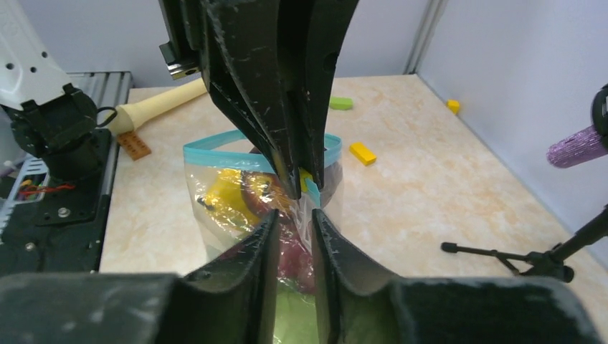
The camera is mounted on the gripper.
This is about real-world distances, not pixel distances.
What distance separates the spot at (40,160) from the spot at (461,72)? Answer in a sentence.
The actual distance between the spot at (40,160) and the spot at (461,72) is close to 86.1 cm.

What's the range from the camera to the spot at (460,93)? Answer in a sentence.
From the viewpoint of this photo, the spot at (460,93) is 74.3 cm away.

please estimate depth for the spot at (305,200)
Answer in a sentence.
Seen from the camera, the spot at (305,200) lies at a depth of 17.7 cm.

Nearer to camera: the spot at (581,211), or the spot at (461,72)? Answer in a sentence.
Between the spot at (581,211) and the spot at (461,72), the one that comes first in depth is the spot at (581,211).

